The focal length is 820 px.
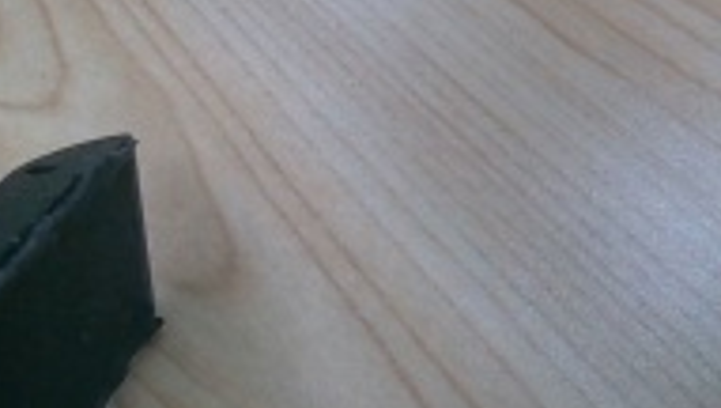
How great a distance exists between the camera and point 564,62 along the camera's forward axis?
0.110 metres

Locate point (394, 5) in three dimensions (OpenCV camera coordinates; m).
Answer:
(0.005, -0.029, 0.116)

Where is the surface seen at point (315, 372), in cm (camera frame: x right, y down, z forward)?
(-0.5, 1.9, 9.8)

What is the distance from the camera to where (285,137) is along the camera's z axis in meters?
0.109

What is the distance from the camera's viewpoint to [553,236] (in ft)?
0.333

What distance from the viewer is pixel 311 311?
0.101 metres

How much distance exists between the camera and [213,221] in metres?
0.106

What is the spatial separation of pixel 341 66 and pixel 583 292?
4.4 cm

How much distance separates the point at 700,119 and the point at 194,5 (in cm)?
7.3

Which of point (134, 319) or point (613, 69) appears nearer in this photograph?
point (134, 319)

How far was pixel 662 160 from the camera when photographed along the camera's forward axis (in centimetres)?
10.4

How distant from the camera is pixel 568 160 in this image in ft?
0.345

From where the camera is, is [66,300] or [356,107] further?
[356,107]

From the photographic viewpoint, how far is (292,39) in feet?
0.378

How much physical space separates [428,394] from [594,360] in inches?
0.77

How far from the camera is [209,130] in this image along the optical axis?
0.111 meters

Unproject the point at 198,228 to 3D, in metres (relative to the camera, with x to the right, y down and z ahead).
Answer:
(-0.020, 0.003, 0.106)

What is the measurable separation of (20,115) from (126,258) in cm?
4.3

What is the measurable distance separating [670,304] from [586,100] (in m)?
0.029

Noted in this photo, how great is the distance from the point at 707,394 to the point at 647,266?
1.6cm

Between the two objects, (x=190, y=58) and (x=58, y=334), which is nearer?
(x=58, y=334)
